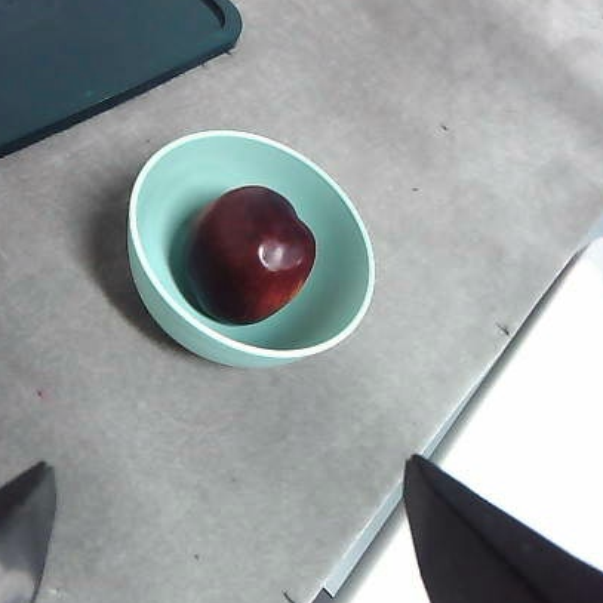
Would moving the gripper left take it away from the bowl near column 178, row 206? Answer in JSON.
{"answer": false}

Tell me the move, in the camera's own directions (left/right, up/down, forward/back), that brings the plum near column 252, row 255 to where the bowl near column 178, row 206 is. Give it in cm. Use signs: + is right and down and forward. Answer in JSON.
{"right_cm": -3.7, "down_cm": -3.0, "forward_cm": 4.4}

